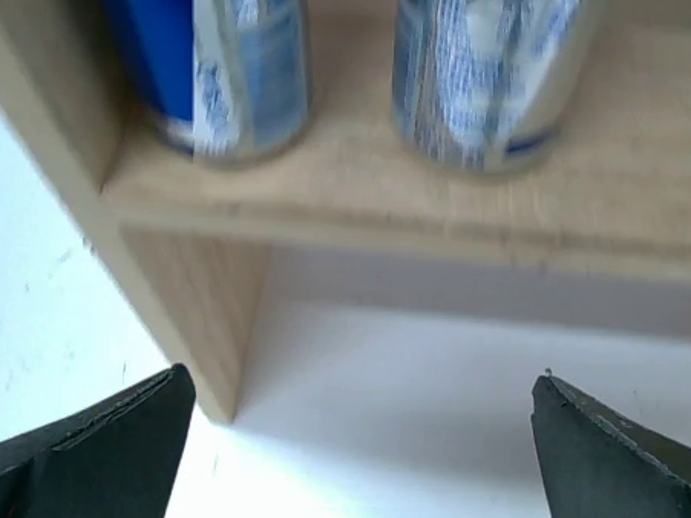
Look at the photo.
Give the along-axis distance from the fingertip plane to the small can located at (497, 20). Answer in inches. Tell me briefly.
2.3 inches from the fingertips.

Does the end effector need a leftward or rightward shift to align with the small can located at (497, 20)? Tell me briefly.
Right for the small can located at (497, 20).

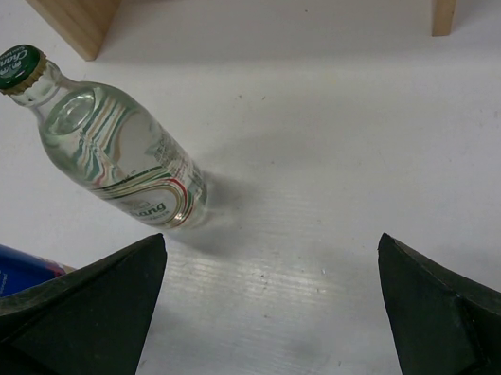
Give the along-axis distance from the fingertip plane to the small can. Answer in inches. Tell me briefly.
0.6 inches from the fingertips.

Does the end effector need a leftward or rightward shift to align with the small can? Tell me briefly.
Left for the small can.

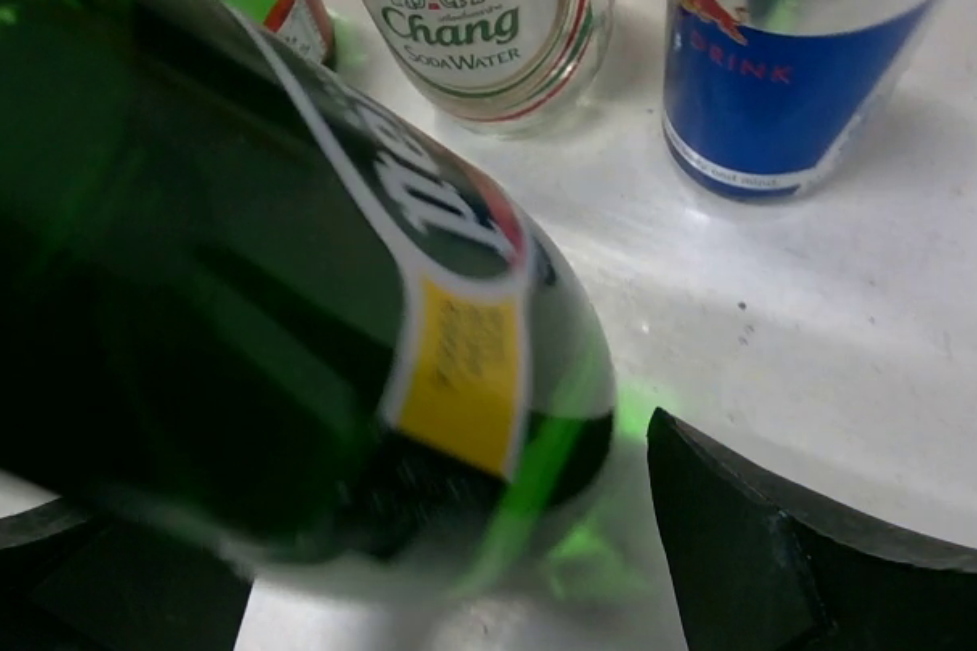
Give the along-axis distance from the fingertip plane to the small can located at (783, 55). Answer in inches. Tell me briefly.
1.4 inches from the fingertips.

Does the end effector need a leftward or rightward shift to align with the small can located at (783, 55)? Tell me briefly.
Right for the small can located at (783, 55).

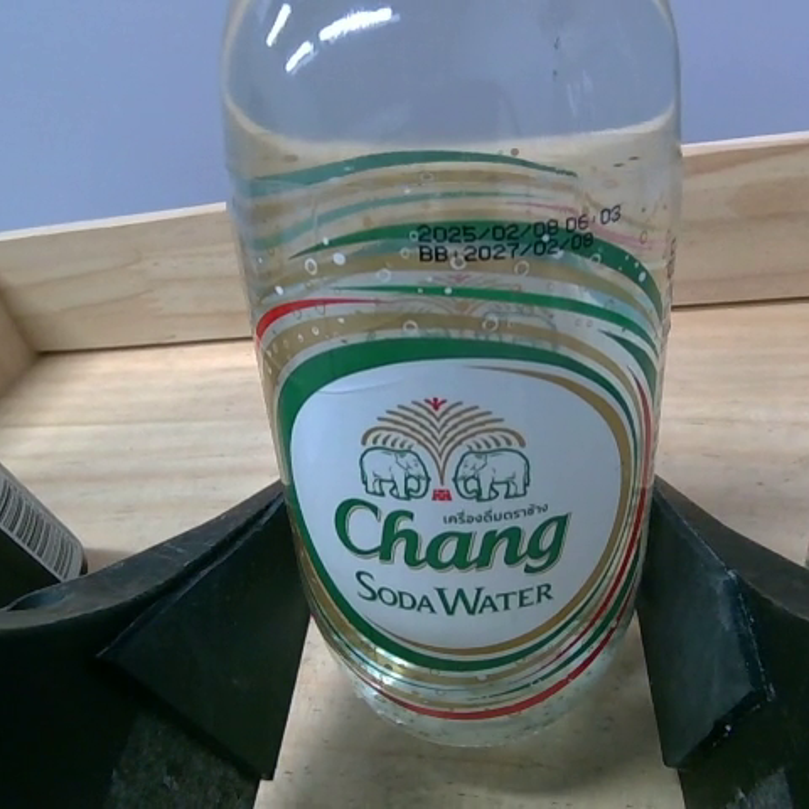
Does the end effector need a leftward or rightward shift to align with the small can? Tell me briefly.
Left for the small can.

